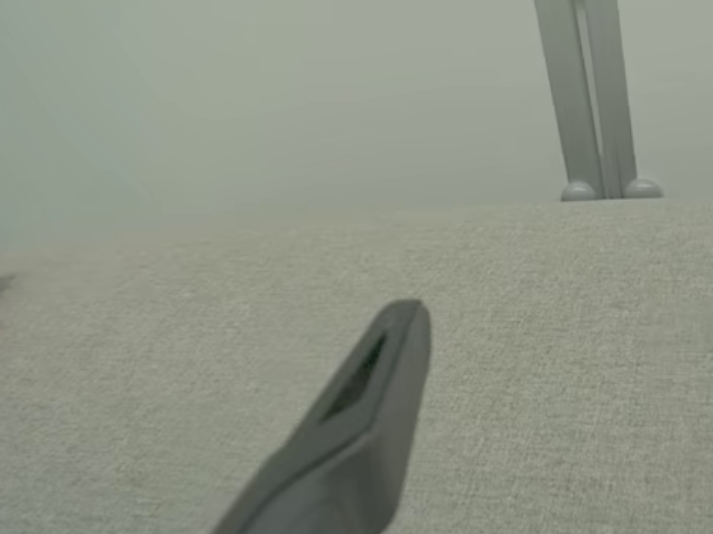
Estimate the distance from the camera to the spot at pixel (68, 117).
About 1028 millimetres.

I need to know which is nearer the camera, the spot at pixel (267, 502) or the spot at pixel (691, 68).
The spot at pixel (267, 502).

Give the depth of the spot at pixel (133, 171) relative to the camera.
About 1032 millimetres.

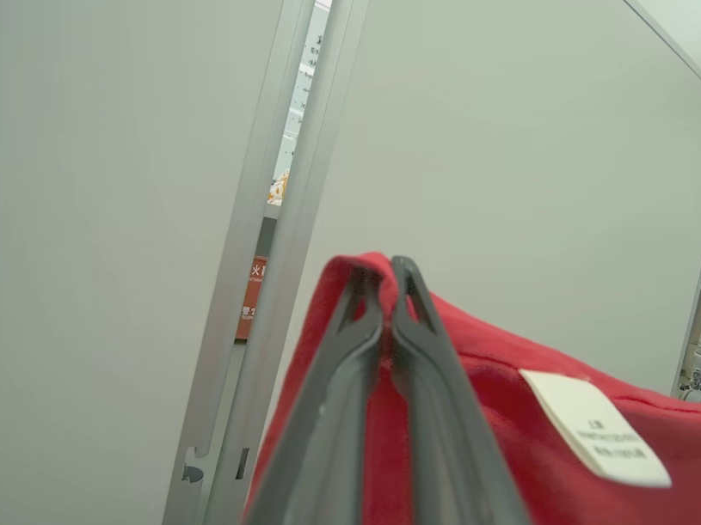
Estimate the distance from the camera to the spot at pixel (491, 299).
About 598 millimetres.

I need to know which is nearer the camera, the spot at pixel (58, 83) or the spot at pixel (302, 149).
The spot at pixel (58, 83).

Give the depth of the spot at pixel (322, 111) relative to the camera.
About 440 millimetres.

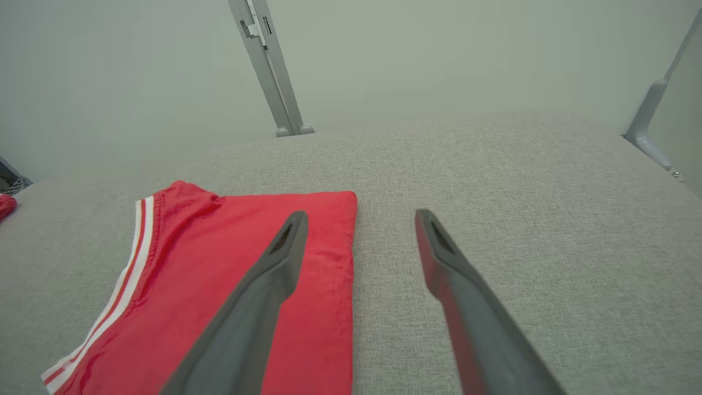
Estimate the distance from the camera to the spot at pixel (646, 328).
About 170 millimetres.

I need to know which is nearer the camera, the spot at pixel (360, 262) or the spot at pixel (315, 303).
The spot at pixel (315, 303).

Give the depth of the spot at pixel (107, 254) relative to the camera.
About 288 millimetres.

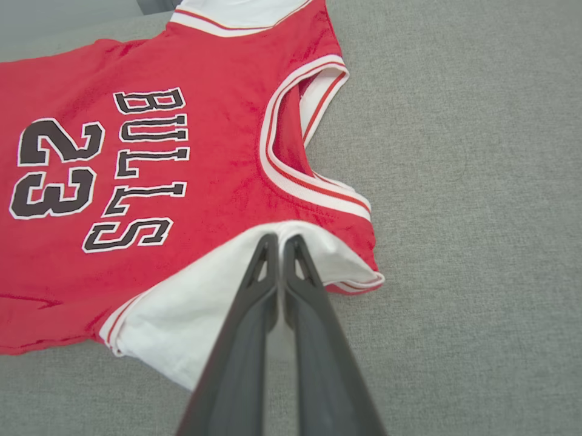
Estimate the distance from the camera to the spot at pixel (408, 149).
About 232 millimetres.

I need to know which is nearer the camera, the spot at pixel (310, 63) or the spot at pixel (389, 366).
The spot at pixel (389, 366).

Give the depth of the spot at pixel (356, 311) relative to the camera.
About 195 millimetres.

